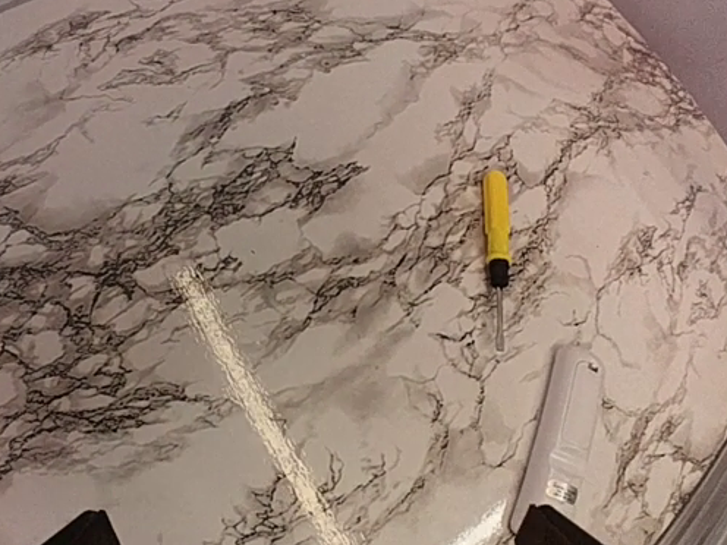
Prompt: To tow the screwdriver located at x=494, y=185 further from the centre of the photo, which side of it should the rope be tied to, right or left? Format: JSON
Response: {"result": "right"}

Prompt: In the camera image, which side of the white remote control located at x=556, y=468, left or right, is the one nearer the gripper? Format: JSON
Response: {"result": "left"}

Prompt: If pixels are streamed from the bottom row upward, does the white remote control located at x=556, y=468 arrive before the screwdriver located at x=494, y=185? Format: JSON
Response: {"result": "yes"}

